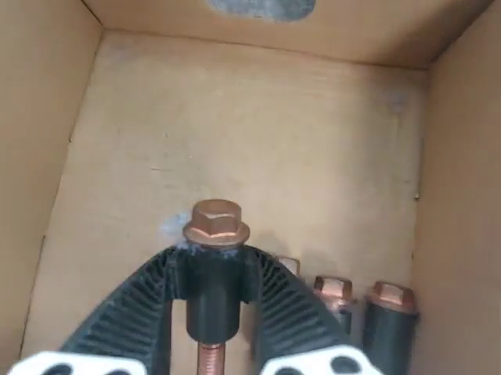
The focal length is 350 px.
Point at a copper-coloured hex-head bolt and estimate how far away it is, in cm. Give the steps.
Position in the image: (216, 226)
Opposite edges: (216, 199), (216, 247)
Size in the image = 247 - 199 = 48 px
True size ≈ 1.6 cm
Distance = focal length * true size / size in the image = 350 * 1.6 / 48 = 11.7 cm
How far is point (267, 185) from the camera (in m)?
0.188
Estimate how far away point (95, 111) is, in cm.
20.2
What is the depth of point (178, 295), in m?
0.112
